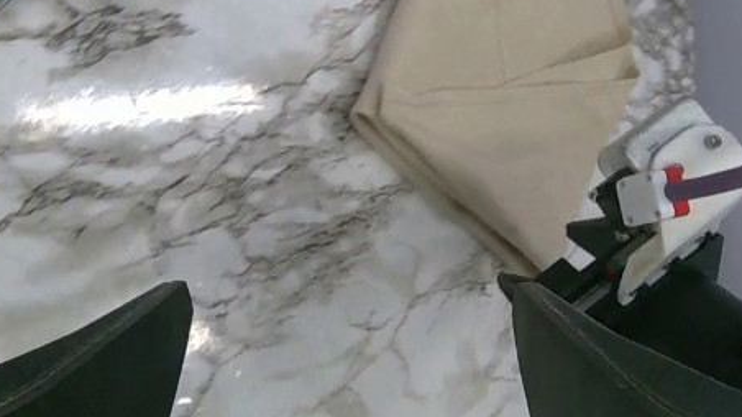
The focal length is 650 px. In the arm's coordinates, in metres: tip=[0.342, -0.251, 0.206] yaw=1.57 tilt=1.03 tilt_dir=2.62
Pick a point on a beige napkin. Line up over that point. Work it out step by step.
Beige napkin: pixel (494, 96)
Spot straight below the gripper: (95, 247)
Error right in the picture ≈ 0.276 m
Error up in the picture ≈ 0.095 m
Picture right, in the arm's axes = (cos(yaw), sin(yaw)) = (cos(1.57), sin(1.57)) = (0.001, 1.000)
Picture up, in the arm's axes = (-sin(yaw), cos(yaw)) = (-1.000, 0.001)
Move = error right · picture right + error up · picture up = 0.276 · (0.001, 1.000) + 0.095 · (-1.000, 0.001) = (-0.095, 0.276) m
New position = tip + move = (0.342, -0.251) + (-0.095, 0.276) = (0.247, 0.025) m
Distance to move = √((-0.095)² + 0.276²) = 0.292 m
Lined up already (within 0.02 m)? 0.292 ≥ 0.02, so no
